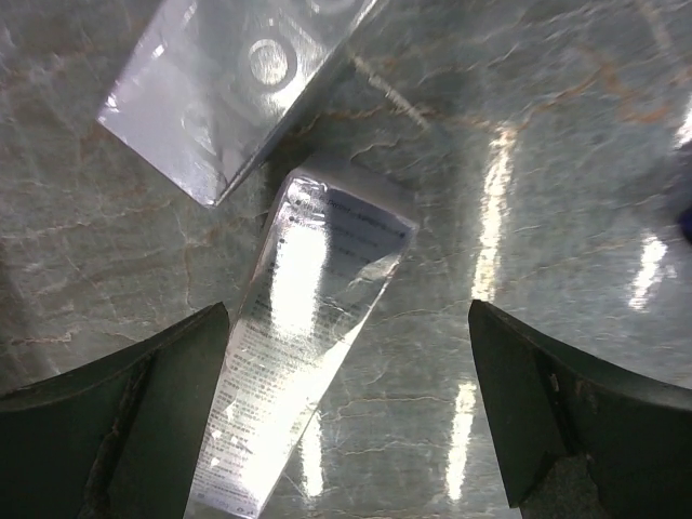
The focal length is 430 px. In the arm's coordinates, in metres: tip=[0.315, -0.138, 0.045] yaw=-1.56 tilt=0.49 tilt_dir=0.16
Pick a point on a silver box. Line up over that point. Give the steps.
Silver box: at (342, 227)
Spot straight below the gripper: (347, 314)
Error right in the image ≈ -0.001 m
Error up in the image ≈ 0.032 m
Image right, in the arm's axes = (cos(yaw), sin(yaw)) = (cos(-1.56), sin(-1.56)) = (0.011, -1.000)
Image up, in the arm's axes = (-sin(yaw), cos(yaw)) = (1.000, 0.011)
Move = error right · image right + error up · image up = -0.001 · (0.011, -1.000) + 0.032 · (1.000, 0.011) = (0.032, 0.001) m
Goal = tip + move = (0.315, -0.138) + (0.032, 0.001) = (0.347, -0.137) m
Distance to move = √(0.032² + 0.001²) = 0.032 m
Lined up before moving (within 0.02 m)? 0.032 ≥ 0.02, so no
